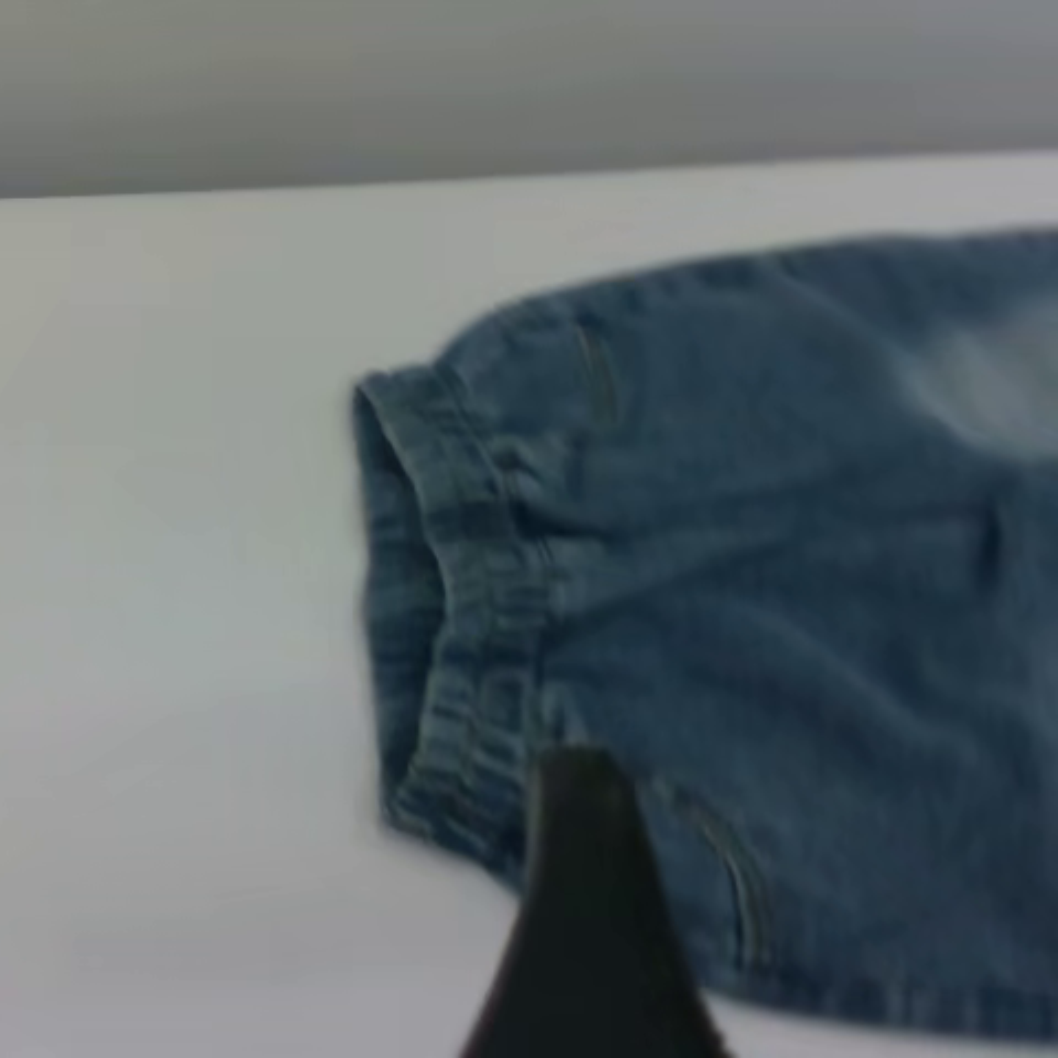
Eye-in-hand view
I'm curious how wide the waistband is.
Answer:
Approximately 6.5 cm.
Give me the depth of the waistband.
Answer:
Approximately 49.3 cm.
